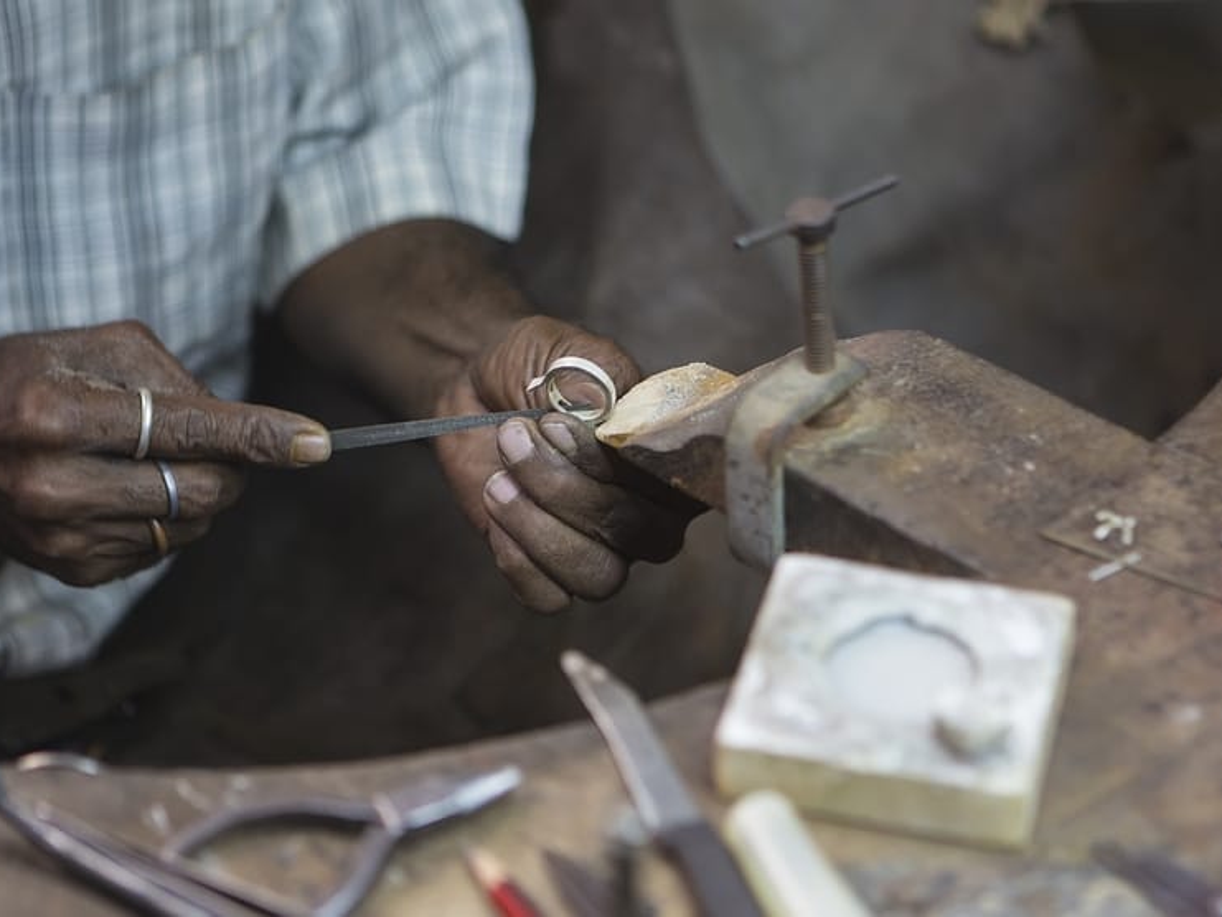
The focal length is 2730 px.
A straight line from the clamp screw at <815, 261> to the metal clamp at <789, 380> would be 57 mm long.
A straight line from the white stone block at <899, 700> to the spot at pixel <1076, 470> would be 144 mm long.
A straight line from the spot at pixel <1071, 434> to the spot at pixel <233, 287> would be 498 mm long.
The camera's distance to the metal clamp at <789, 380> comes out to 919 mm.
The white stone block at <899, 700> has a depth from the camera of 811 mm.
